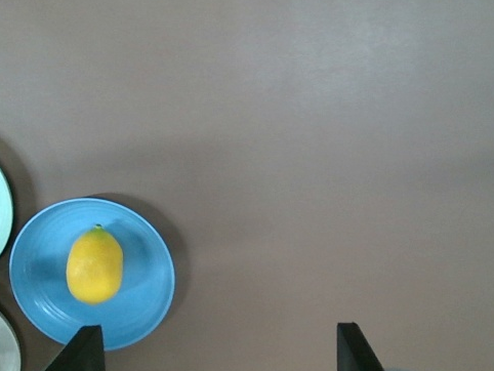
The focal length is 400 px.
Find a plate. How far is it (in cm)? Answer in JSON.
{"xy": [134, 312], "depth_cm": 49.8}
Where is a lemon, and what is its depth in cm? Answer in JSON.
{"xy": [93, 271], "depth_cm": 43.4}
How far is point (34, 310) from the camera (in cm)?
48.6
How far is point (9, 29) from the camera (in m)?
0.440
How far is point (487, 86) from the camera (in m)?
0.465
